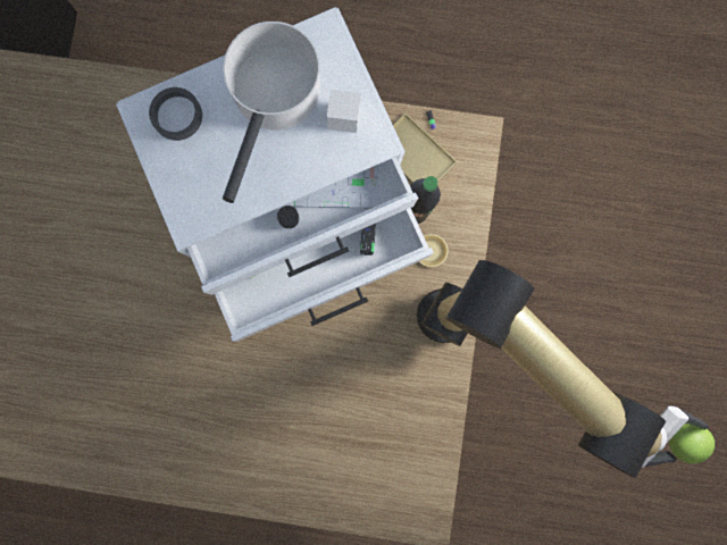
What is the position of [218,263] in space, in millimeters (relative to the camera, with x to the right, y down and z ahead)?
(-289, -17, 1267)

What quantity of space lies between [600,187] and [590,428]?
140.9 centimetres

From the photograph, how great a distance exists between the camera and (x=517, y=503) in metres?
2.231

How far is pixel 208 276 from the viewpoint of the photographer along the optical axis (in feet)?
4.113

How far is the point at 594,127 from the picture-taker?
2.364 meters

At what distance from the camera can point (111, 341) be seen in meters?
1.609

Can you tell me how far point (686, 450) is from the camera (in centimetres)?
131.9

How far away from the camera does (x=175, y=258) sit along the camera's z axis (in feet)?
5.362

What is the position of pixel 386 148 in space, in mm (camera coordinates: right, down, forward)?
(43, -234, 1213)

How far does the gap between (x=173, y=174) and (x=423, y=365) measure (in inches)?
31.15

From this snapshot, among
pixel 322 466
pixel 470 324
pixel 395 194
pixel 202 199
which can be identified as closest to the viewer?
pixel 470 324

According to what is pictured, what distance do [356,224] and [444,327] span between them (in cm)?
38.3

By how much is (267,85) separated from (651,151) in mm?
1670

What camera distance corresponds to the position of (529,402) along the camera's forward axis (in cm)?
226.4

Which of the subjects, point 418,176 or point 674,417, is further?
point 418,176

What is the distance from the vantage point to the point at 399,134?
1683 mm

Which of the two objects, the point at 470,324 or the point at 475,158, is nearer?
the point at 470,324
